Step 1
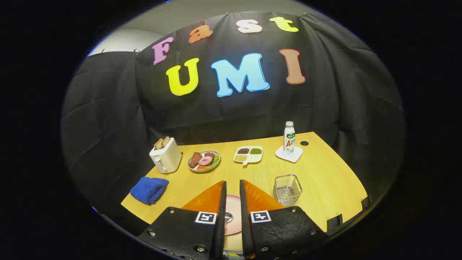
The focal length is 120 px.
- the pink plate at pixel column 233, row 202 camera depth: 354 millimetres
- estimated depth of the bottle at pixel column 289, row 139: 526 millimetres
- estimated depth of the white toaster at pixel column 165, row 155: 546 millimetres
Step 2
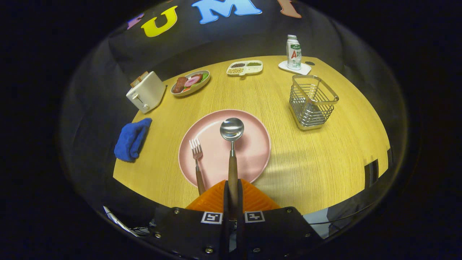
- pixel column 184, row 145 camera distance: 257 millimetres
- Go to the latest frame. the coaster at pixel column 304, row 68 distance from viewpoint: 363 millimetres
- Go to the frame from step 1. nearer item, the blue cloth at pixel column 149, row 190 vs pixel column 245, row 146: The blue cloth at pixel column 149, row 190
